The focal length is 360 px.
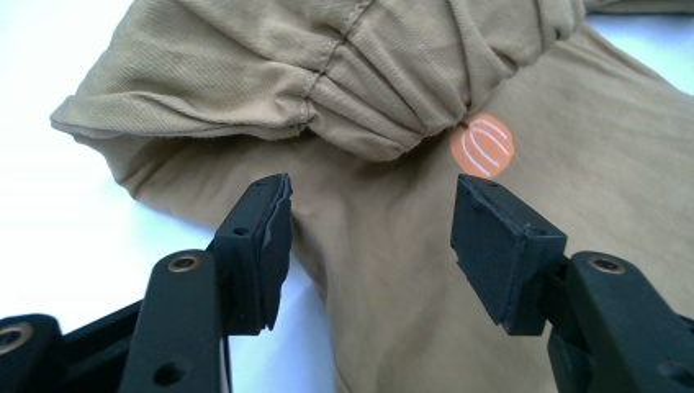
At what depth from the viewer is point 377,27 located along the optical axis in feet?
0.306

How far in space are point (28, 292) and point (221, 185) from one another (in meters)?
0.082

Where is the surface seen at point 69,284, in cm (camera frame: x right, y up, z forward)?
(-10.3, -3.3, 13.1)

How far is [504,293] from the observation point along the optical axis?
7.3cm

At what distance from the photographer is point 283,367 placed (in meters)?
0.113

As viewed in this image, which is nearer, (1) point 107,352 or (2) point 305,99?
(1) point 107,352

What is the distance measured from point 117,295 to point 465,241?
12.1 centimetres

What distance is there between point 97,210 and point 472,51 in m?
0.153

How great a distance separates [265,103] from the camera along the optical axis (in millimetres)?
103

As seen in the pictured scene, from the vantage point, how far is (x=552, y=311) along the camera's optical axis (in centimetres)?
6.9

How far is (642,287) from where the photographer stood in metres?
0.061

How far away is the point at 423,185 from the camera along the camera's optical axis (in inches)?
5.45

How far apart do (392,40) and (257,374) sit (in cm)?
10.7

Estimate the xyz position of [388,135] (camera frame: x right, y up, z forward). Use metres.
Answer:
(0.013, 0.019, 0.110)

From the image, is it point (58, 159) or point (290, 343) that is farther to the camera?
point (58, 159)

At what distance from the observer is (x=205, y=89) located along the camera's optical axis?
0.332ft

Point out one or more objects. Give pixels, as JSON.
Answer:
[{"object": "cloth", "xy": [369, 238]}]

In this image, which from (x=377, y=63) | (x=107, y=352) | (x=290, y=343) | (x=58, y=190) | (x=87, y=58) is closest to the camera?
(x=107, y=352)
